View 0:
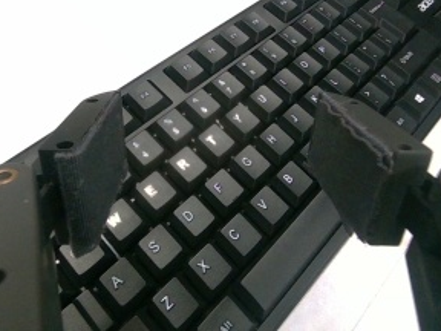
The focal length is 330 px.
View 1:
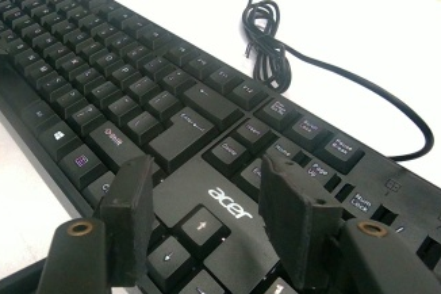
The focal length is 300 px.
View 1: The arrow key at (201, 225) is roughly seventeen millimetres across.
